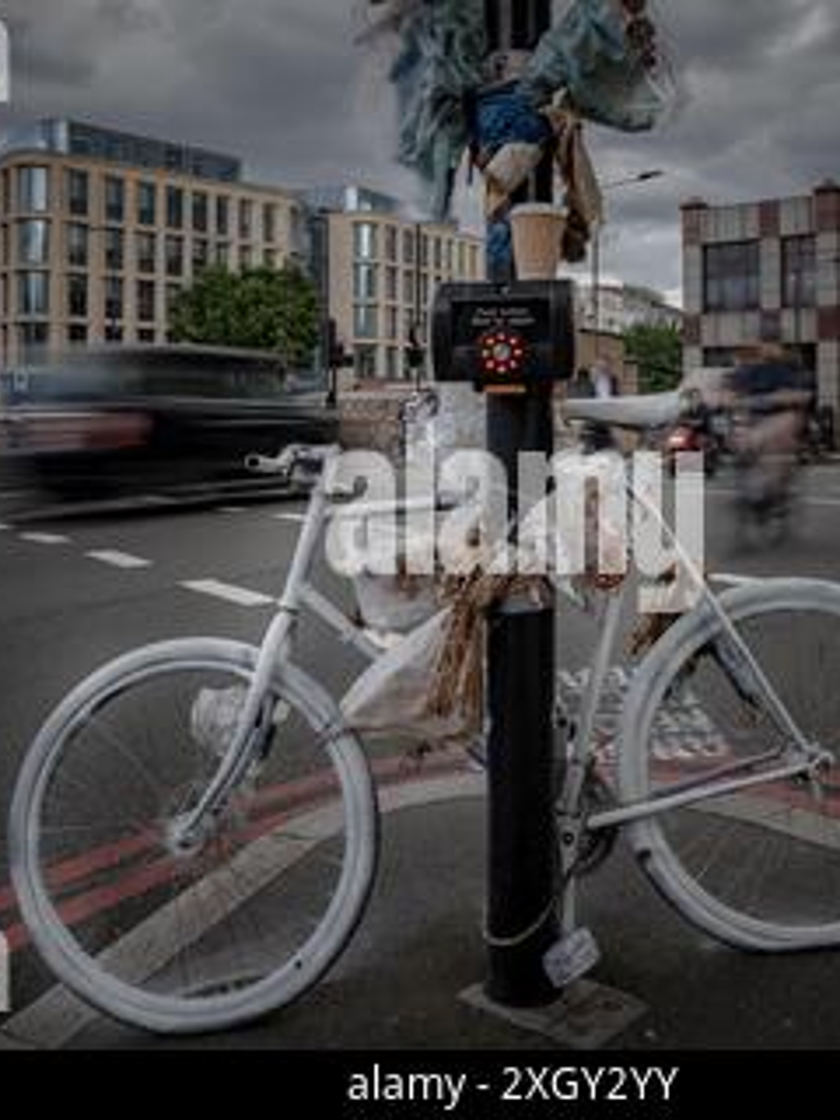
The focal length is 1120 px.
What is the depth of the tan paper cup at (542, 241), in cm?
235.9
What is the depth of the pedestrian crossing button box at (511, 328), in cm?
225.6
